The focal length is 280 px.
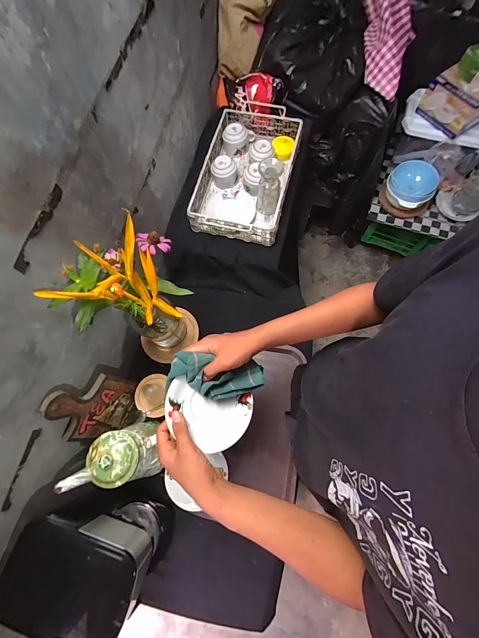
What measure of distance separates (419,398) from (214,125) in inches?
43.87

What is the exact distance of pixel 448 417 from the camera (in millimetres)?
199

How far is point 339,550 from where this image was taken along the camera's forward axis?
0.347 metres

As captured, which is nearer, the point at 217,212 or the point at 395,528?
the point at 395,528

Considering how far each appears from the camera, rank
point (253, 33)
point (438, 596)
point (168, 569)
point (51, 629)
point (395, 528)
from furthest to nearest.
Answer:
1. point (253, 33)
2. point (168, 569)
3. point (51, 629)
4. point (395, 528)
5. point (438, 596)

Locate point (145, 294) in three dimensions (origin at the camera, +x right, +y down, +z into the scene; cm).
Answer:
(-18.2, -4.7, 53.6)

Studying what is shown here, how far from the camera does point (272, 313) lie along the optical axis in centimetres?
81.1

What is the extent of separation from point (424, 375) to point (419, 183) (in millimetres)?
1137

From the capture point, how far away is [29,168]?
1.221 feet

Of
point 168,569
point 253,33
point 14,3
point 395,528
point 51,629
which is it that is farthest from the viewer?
point 253,33

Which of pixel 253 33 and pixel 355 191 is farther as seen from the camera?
pixel 355 191

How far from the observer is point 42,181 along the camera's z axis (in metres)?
0.395

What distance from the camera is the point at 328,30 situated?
785 mm

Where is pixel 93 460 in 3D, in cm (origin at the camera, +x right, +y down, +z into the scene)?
(-26.8, 26.0, 51.0)

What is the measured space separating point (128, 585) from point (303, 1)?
1.374m

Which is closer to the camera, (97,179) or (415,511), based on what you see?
(415,511)

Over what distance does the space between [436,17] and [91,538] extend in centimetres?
149.3

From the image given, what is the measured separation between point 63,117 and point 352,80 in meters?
0.848

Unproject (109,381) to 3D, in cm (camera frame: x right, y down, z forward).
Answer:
(-27.3, 13.0, 58.0)

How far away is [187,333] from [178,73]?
2.187ft

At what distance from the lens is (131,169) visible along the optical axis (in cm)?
60.5

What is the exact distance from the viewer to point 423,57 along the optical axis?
0.900m

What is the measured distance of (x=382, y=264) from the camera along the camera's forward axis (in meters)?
1.405
